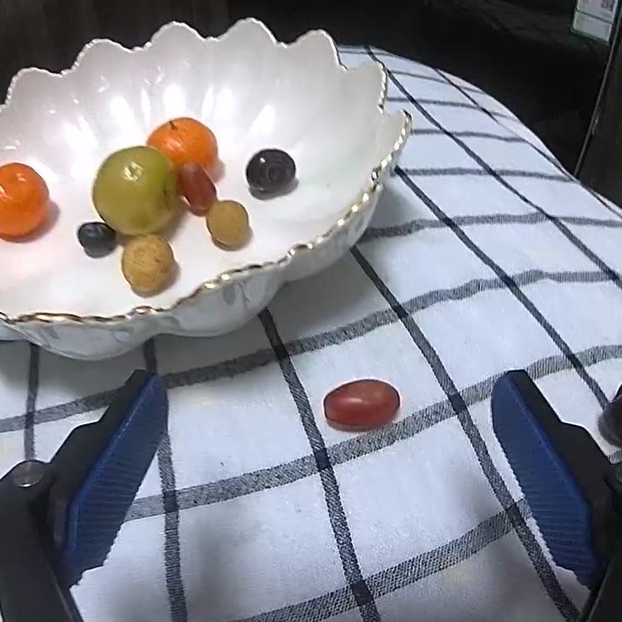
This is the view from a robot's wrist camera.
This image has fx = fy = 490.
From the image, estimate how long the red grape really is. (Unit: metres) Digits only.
0.030
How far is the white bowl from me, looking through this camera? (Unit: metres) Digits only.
0.155
